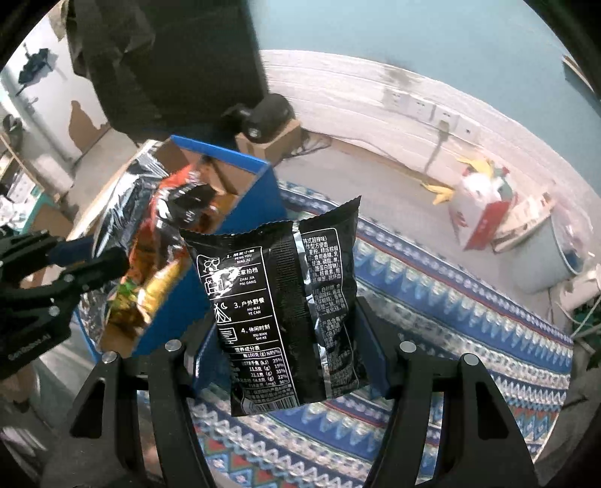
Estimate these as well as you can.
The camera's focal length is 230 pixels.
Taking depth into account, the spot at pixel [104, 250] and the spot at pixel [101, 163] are 1931 mm apart.
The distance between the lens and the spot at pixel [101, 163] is 1305 mm.
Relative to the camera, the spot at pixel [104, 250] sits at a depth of 119 mm.
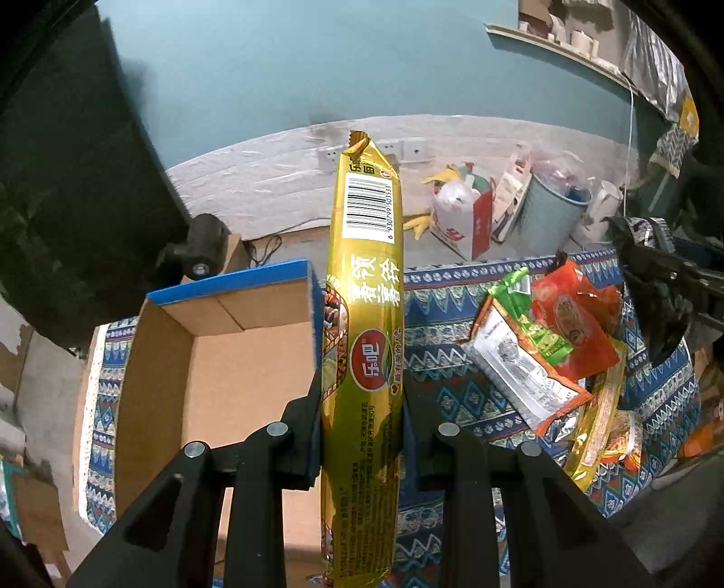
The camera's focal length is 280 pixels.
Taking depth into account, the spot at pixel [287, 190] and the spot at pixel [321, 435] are 871 mm apart.
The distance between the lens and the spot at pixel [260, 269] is 263 mm.
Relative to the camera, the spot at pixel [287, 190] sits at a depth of 821 mm.
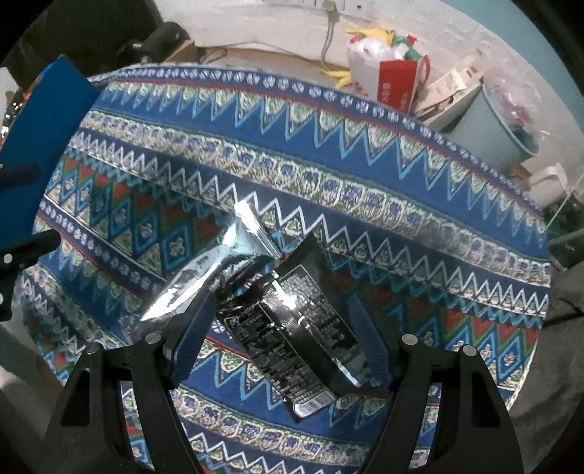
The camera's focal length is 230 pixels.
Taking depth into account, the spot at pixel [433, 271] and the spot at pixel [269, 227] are 134 mm apart.
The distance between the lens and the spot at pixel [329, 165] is 168 mm.
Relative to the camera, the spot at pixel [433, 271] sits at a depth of 153 mm.
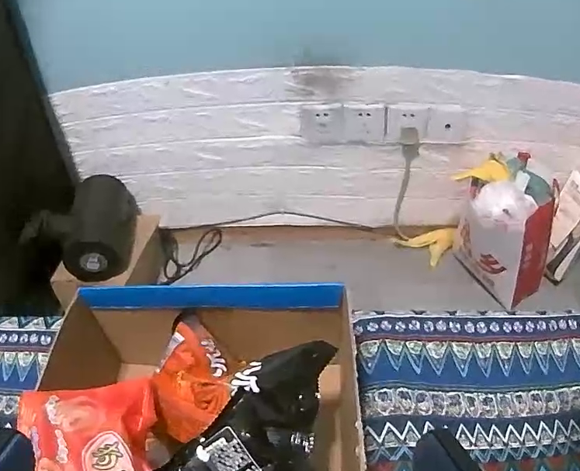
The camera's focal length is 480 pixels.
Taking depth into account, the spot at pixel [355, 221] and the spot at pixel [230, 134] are 347 mm apart.
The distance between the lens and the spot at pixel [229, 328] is 392 mm.
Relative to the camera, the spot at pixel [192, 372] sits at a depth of 300 mm.
